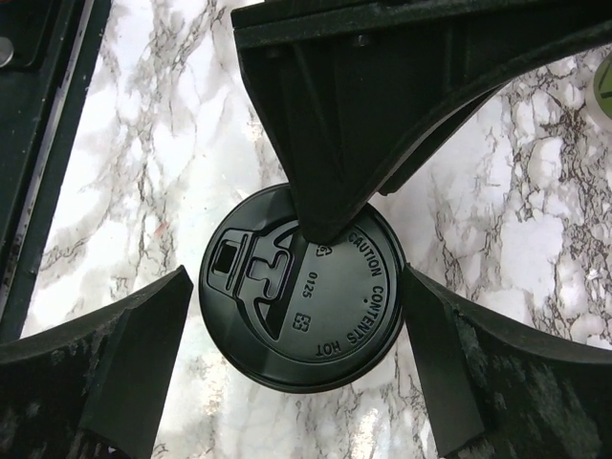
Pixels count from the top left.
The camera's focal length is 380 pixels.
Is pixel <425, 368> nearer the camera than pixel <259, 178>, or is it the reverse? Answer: pixel <425, 368>
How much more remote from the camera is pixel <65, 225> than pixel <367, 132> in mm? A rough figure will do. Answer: 180
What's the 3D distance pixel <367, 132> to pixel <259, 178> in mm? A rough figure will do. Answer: 181
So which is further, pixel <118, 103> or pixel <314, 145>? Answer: pixel <118, 103>
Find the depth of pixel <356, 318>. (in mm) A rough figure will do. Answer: 146
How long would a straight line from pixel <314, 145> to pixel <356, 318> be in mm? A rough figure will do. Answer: 68
